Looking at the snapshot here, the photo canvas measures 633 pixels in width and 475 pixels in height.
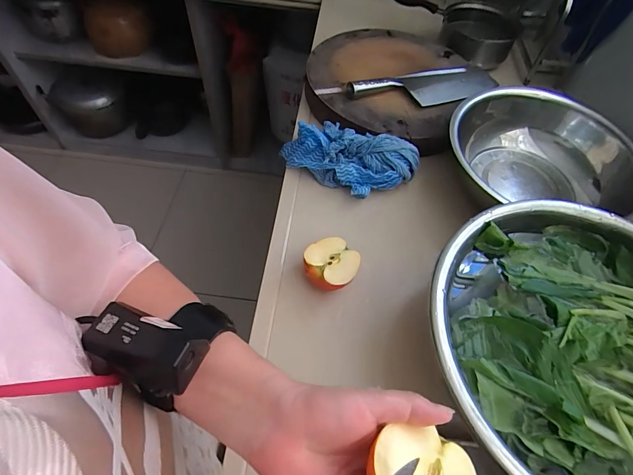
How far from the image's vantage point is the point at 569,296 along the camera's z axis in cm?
44.5

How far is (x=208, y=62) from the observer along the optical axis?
1310mm

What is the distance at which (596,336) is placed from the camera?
0.40 meters

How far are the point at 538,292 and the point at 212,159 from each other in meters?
1.51

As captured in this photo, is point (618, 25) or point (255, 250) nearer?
point (618, 25)

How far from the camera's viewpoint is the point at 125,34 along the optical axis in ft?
3.97

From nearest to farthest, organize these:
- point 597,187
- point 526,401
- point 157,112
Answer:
point 526,401 < point 597,187 < point 157,112

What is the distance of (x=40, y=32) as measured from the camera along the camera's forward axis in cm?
123.9

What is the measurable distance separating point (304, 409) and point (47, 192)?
20.9cm

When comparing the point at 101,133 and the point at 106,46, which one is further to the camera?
the point at 101,133

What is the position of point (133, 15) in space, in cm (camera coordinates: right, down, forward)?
(-57.4, -69.8, 113.8)

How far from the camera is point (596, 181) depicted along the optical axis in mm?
598

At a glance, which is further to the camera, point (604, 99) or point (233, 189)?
point (233, 189)

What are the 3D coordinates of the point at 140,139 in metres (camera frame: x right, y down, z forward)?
(-0.779, -0.432, 1.596)

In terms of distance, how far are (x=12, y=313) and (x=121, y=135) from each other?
5.451ft

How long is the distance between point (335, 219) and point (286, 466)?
449mm

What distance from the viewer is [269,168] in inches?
66.76

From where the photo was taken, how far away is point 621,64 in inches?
30.63

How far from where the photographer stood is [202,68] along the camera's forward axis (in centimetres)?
133.7

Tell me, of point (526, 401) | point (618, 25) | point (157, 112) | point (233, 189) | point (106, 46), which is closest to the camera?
point (526, 401)

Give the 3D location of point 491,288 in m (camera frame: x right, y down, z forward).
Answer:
(0.217, 0.064, 0.450)

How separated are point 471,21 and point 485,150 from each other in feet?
1.50

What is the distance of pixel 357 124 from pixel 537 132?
1.098 feet
